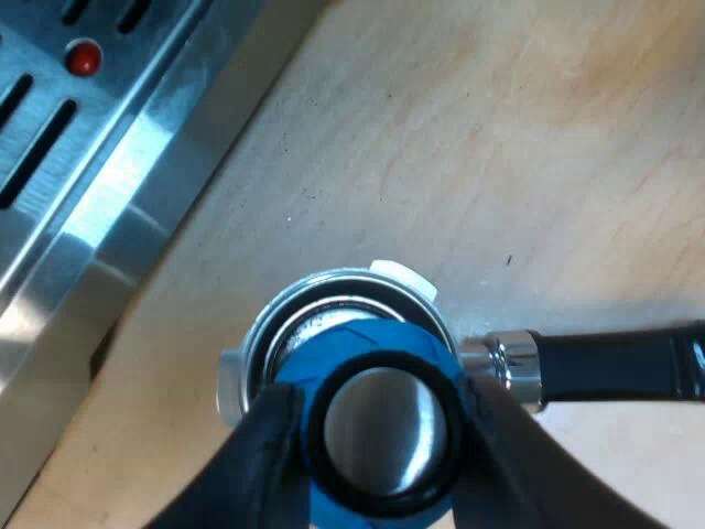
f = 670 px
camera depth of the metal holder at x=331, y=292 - 18.1 cm
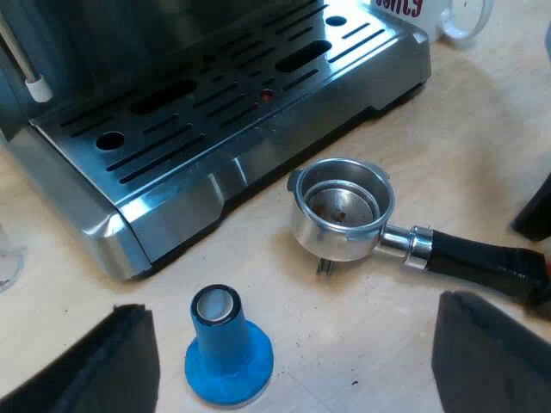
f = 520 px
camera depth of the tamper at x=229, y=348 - 26.6 cm
